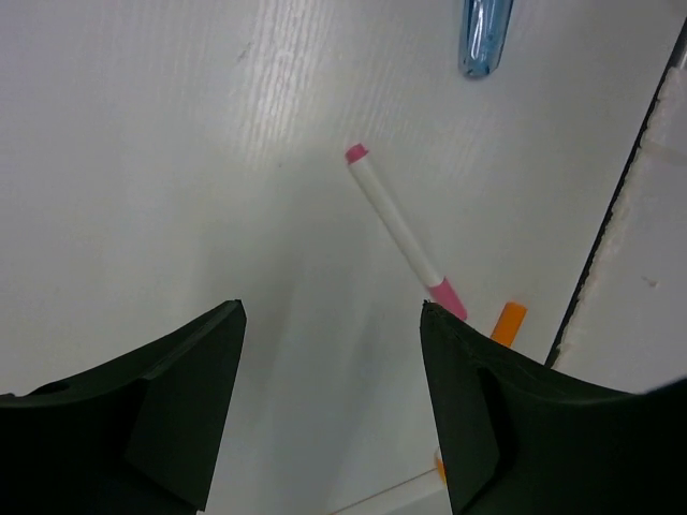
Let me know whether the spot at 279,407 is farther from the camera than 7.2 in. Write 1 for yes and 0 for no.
1
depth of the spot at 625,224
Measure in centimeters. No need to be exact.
26 cm
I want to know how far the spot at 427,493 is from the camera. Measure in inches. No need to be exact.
11 in
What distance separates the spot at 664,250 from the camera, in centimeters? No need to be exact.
26 cm
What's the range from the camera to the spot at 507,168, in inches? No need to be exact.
10 in
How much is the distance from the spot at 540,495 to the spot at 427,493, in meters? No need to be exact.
0.26 m
